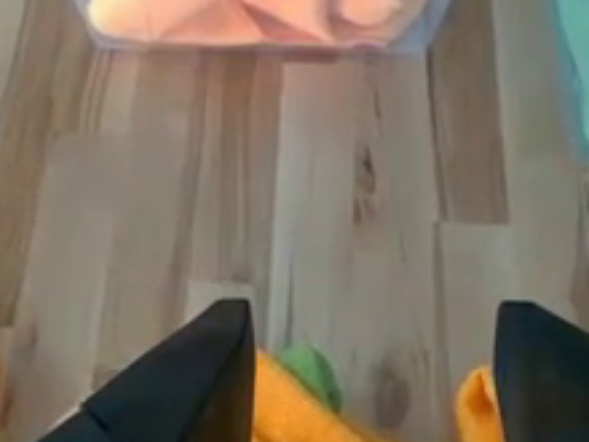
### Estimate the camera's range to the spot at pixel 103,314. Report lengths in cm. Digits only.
46.0

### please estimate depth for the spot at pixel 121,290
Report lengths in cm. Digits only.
46.6

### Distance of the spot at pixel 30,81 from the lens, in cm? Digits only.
51.9

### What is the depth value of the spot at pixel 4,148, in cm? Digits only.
50.0

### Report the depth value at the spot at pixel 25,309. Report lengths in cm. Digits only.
46.1

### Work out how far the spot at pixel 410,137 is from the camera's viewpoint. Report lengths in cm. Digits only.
51.0

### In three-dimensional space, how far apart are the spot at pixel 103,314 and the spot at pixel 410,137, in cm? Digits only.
20.2

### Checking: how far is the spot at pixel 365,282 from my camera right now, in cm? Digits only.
47.2

